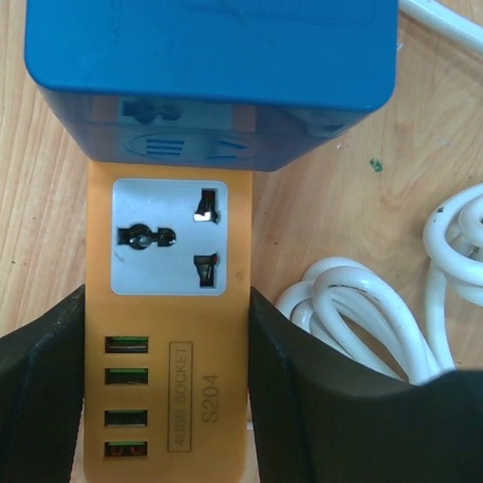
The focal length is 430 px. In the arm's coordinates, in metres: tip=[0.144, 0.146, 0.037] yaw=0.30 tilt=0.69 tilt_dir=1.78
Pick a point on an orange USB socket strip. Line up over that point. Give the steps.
Orange USB socket strip: at (167, 213)
Going straight down, the gripper lands at: (168, 295)
Error right in the picture ≈ -0.001 m
Error up in the picture ≈ 0.031 m
Picture right, in the arm's axes = (cos(yaw), sin(yaw)) = (cos(0.30), sin(0.30)) = (0.955, 0.296)
Picture up, in the arm's axes = (-sin(yaw), cos(yaw)) = (-0.296, 0.955)
Move = error right × picture right + error up × picture up = -0.001 × (0.955, 0.296) + 0.031 × (-0.296, 0.955) = (-0.010, 0.029) m
Goal = tip + move = (0.144, 0.146) + (-0.010, 0.029) = (0.134, 0.175) m
Distance to move = √((-0.010)² + 0.029²) = 0.031 m
Lined up before moving (within 0.02 m)? 0.031 ≥ 0.02, so no
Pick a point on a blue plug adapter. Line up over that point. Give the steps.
Blue plug adapter: at (185, 83)
Going straight down, the gripper lands at: (168, 295)
Error right in the picture ≈ 0.001 m
Error up in the picture ≈ 0.057 m
Picture right, in the arm's axes = (cos(yaw), sin(yaw)) = (cos(0.30), sin(0.30)) = (0.955, 0.296)
Picture up, in the arm's axes = (-sin(yaw), cos(yaw)) = (-0.296, 0.955)
Move = error right × picture right + error up × picture up = 0.001 × (0.955, 0.296) + 0.057 × (-0.296, 0.955) = (-0.016, 0.055) m
Goal = tip + move = (0.144, 0.146) + (-0.016, 0.055) = (0.128, 0.201) m
Distance to move = √((-0.016)² + 0.055²) = 0.057 m
Lined up before moving (within 0.02 m)? 0.057 ≥ 0.02, so no
